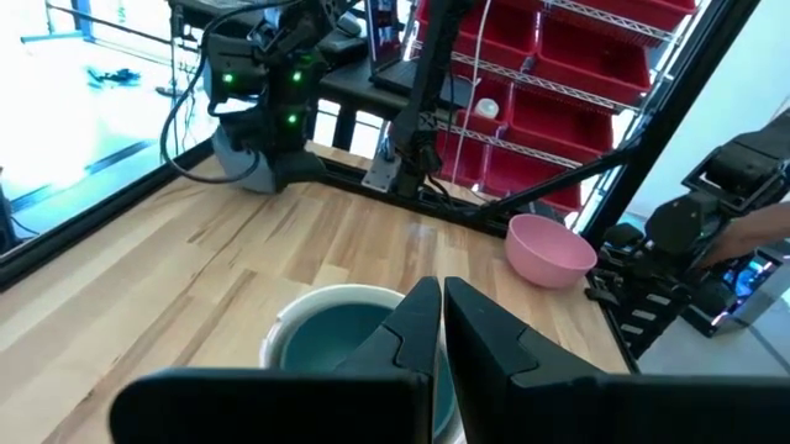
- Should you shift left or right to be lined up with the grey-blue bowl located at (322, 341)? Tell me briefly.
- The grey-blue bowl located at (322, 341) is positioned to the gripper's left.
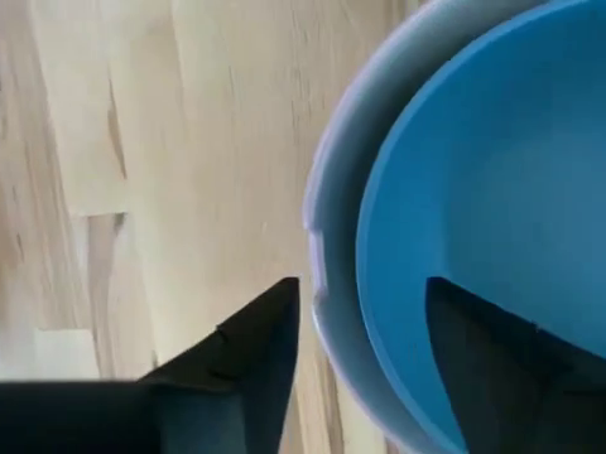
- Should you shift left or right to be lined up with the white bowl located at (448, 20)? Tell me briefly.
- The white bowl located at (448, 20) is positioned to the gripper's right.
